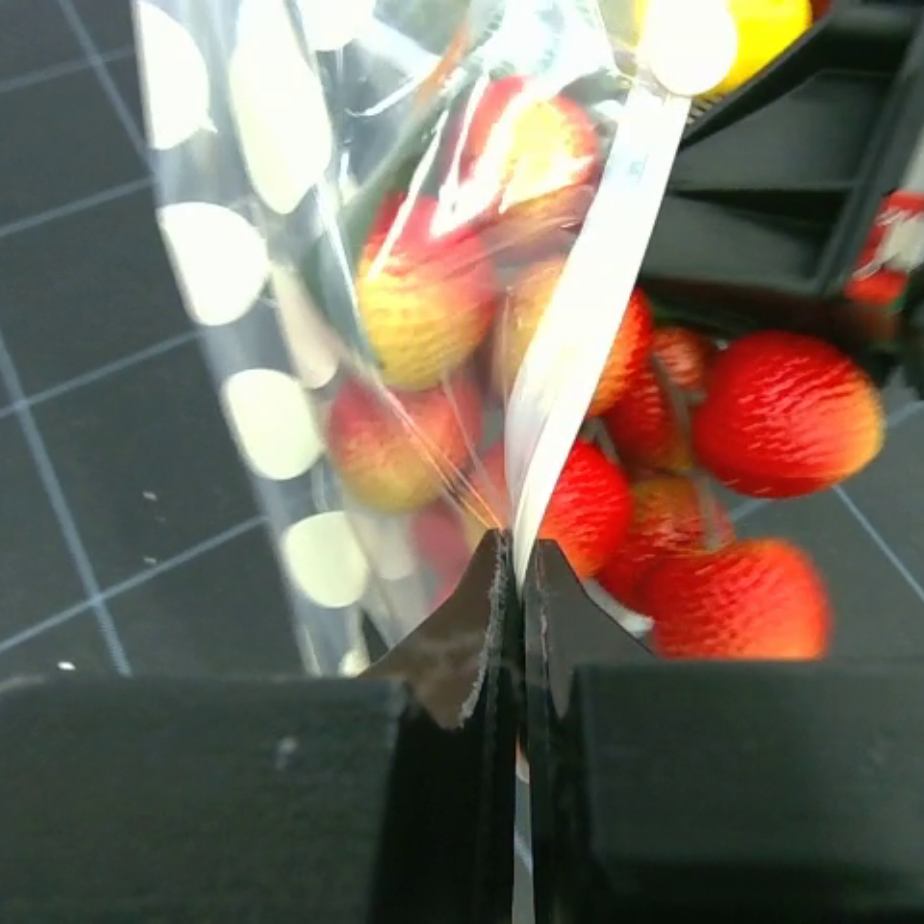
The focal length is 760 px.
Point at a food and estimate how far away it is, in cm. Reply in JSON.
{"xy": [788, 422], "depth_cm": 15.0}
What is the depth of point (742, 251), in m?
0.155
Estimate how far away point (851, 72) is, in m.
0.152
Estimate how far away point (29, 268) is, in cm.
38.2
